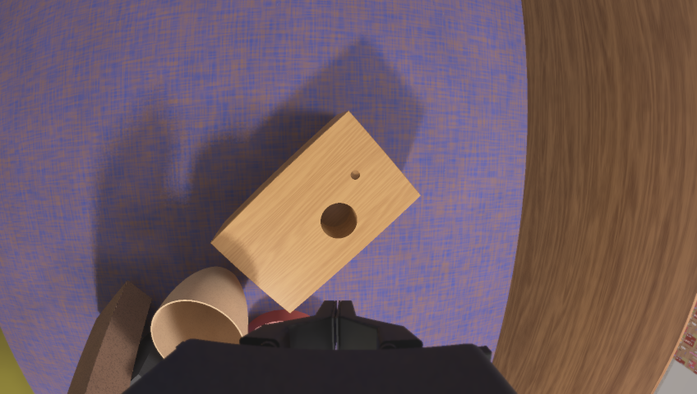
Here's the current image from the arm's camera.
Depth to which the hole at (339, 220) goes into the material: 35 millimetres
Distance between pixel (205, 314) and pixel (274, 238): 143 millimetres
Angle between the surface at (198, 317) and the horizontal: 75 deg
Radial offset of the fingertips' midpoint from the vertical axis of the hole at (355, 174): 56 millimetres
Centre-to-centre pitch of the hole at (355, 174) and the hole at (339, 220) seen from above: 40 millimetres
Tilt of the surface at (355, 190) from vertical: 90 deg
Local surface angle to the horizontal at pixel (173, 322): 84 deg
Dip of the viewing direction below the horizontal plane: 75 deg
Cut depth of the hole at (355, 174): 3 millimetres
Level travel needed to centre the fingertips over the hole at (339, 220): 21 millimetres
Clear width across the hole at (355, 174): 8 millimetres
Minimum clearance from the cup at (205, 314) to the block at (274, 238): 22 millimetres
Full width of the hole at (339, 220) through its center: 31 millimetres
